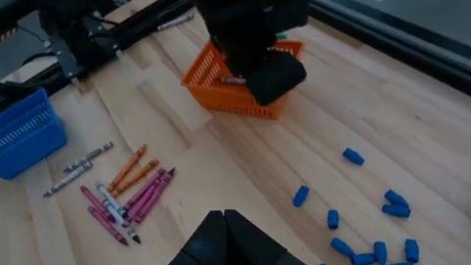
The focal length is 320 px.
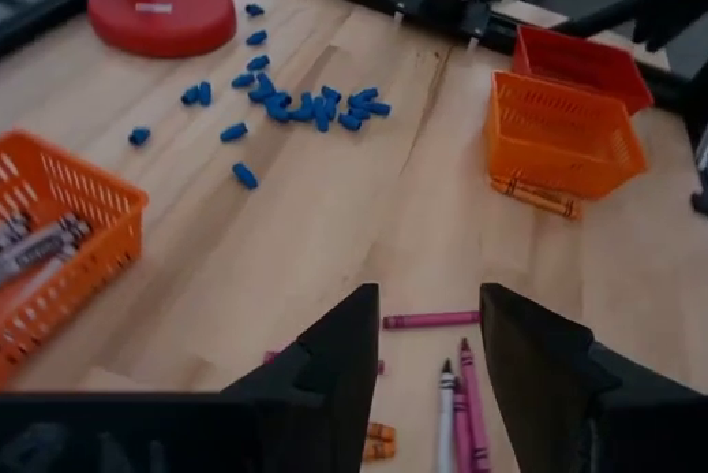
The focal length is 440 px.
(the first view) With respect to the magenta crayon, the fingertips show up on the right side of the frame.
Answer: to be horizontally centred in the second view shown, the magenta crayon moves left.
